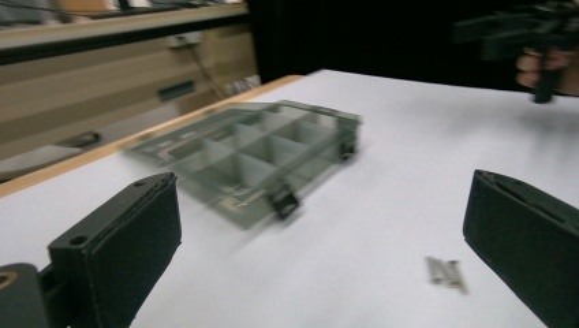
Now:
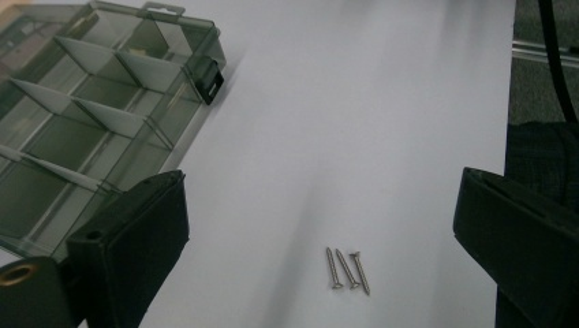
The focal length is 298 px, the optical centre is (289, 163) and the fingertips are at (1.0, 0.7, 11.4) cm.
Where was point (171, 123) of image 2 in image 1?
[312, 167]
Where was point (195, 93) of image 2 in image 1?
[337, 151]
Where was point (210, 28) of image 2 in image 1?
[356, 119]
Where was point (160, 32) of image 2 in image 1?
[318, 120]
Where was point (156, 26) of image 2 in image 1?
[317, 116]
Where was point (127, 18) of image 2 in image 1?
[299, 110]
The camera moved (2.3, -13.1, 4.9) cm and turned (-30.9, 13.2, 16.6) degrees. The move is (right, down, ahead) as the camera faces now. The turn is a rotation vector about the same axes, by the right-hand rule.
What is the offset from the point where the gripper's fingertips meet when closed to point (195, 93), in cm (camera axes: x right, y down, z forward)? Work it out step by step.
In image 1: (337, 151)
Lens distortion: small
Corrected for the turn = (337, 151) rotated by (30.9, -13.2, -16.6) degrees = (236, -35)
Shift in y = -35 - 93 = -128 px
Pixels from centre = -35 - 163 = -198 px
Depth = (focal length * move down - pixels from centre * move ahead) / shift = (298 * (-13.1) - (-198) * 4.9) / (-128) = (-3903.8 - (-970.2)) / (-128) = -2933.6 / (-128) = 22.9 cm
Right of the camera = (x - centre x) * depth / focal length = (195 - 289) * 22.9 / 298 = -7.2 cm
Down from the camera = (y - centre y) * depth / focal length = (93 - 163) * 22.9 / 298 = -5.4 cm
From the fingertips = (right, down, depth) - fingertips = (-7.2, -5.4, 22.9) - (1.0, 0.7, 11.4) = (-8.2, -6.1, 11.5) cm
Between the fingers? no
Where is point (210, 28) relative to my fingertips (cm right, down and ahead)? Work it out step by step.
In image 1: (356, 119)
Lens distortion: small
Corrected for the turn = (356, 119) rotated by (30.9, -13.2, -16.6) degrees = (247, -89)
Shift in y = -89 - 28 = -117 px
Pixels from centre = -89 - 163 = -252 px
Depth = (focal length * move down - pixels from centre * move ahead) / shift = (298 * (-13.1) - (-252) * 4.9) / (-117) = (-3903.8 - (-1234.8)) / (-117) = -2669 / (-117) = 22.8 cm
Right of the camera ≈ -6.1 cm
Down from the camera ≈ -10.5 cm
From the fingertips = (right, down, depth) - fingertips = (-6.1, -10.5, 22.8) - (1.0, 0.7, 11.4) = (-7.1, -11.2, 11.4) cm
Between the fingers? no
